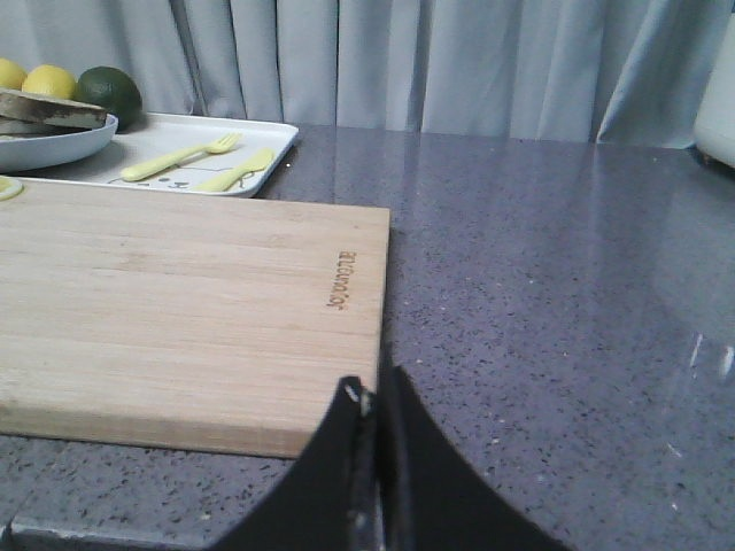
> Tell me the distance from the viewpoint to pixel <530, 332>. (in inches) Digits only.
12.1
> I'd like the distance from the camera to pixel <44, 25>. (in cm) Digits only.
72.2
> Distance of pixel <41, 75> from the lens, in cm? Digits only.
63.1
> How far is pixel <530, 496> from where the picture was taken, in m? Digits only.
0.206
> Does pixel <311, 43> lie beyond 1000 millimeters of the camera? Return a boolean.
False
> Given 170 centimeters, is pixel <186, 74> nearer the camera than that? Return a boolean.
True
